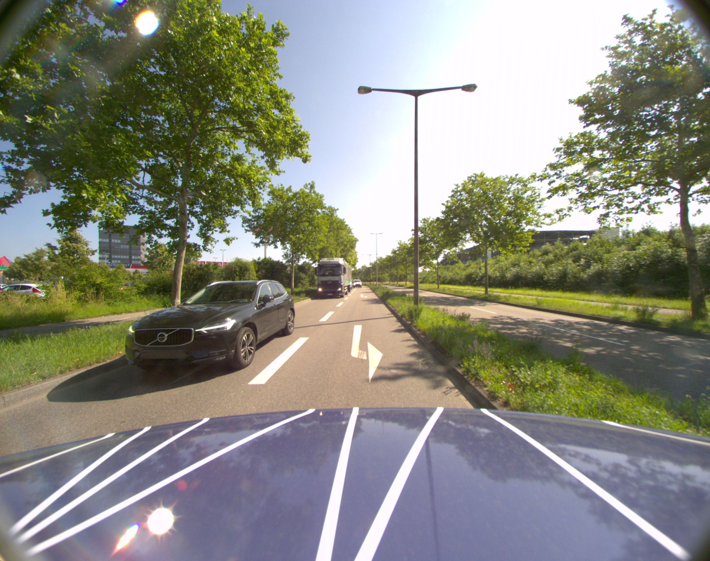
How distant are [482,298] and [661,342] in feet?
44.4

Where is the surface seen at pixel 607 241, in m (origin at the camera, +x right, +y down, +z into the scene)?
(27.75, -4.61, 27.60)

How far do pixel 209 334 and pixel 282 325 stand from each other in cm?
275

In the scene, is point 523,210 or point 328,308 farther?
point 523,210

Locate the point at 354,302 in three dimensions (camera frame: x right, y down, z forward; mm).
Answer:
(-168, 1483, 19497)

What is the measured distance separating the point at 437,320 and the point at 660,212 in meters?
12.6

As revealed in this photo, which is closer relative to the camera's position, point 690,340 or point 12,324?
point 690,340

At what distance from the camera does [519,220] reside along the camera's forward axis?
71.5 ft

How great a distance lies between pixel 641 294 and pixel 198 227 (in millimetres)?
30053

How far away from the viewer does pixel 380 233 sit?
149ft

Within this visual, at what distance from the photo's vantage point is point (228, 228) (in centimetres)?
1158

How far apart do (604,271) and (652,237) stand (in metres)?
6.81

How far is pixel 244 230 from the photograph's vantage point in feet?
71.8

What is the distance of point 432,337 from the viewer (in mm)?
5387

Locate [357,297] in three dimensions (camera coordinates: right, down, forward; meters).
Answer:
(0.11, 1.41, 24.94)

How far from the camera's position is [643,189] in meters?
11.2

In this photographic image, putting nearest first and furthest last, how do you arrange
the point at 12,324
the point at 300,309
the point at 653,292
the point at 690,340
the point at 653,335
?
the point at 690,340 → the point at 653,335 → the point at 12,324 → the point at 300,309 → the point at 653,292

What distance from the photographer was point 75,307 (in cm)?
1154

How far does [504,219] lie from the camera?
67.1ft

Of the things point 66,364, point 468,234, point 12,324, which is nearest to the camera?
point 66,364

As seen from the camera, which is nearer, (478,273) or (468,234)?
(468,234)

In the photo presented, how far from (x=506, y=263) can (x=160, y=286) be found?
4755 centimetres

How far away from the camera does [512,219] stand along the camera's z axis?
22.1 metres
